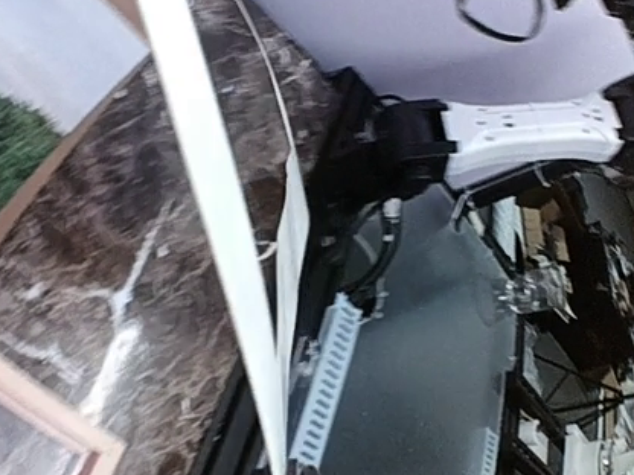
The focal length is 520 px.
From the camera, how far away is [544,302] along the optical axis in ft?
2.858

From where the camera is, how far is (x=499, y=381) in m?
0.789

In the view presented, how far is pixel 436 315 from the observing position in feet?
2.268

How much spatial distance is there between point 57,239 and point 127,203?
70mm

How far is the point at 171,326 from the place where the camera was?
1.275ft

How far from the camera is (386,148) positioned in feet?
1.645

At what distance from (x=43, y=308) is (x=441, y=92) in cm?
61.7

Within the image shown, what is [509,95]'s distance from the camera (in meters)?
0.714

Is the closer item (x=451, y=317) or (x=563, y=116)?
(x=563, y=116)

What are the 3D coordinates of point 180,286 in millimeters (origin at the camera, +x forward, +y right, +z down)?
(406, -108, 40)

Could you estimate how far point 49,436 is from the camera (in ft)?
0.946

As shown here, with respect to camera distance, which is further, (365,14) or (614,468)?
(614,468)

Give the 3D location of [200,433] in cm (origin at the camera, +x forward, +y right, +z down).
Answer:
(37.8, -8.8, 15.2)

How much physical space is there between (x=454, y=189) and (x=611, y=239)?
10.811ft

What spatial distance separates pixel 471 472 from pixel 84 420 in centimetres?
55.1

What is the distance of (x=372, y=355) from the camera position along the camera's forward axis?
56.0 cm

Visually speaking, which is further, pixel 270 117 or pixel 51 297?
pixel 270 117
